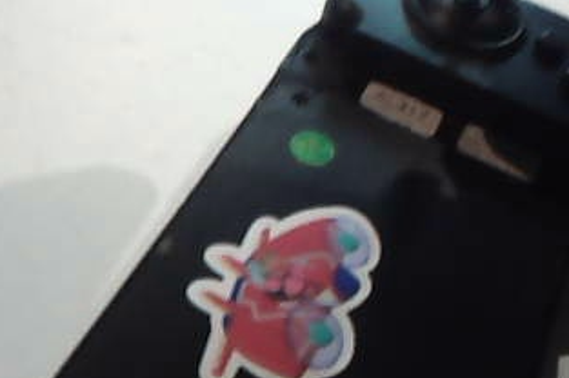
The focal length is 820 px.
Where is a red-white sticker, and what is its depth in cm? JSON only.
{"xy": [286, 293], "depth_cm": 15.9}
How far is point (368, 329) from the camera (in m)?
0.158
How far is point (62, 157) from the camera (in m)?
0.200
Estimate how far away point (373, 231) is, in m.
0.173
